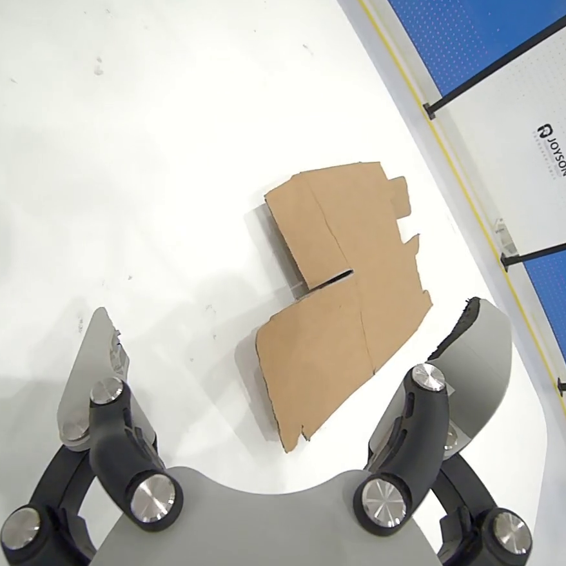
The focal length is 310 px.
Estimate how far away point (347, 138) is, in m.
0.31
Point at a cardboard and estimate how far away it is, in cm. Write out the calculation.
Location: (367, 301)
Opposite edges: (312, 171), (356, 389)
Span in pixels = sqrt((356 - 312)^2 + (389 - 171)^2) = 222 px
Actual span ≈ 16.2 cm
Depth = focal length * actual span / span in pixels = 310 * 16.2 / 222 = 22.6 cm
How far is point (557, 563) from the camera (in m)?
2.00
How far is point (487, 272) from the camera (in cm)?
240.3
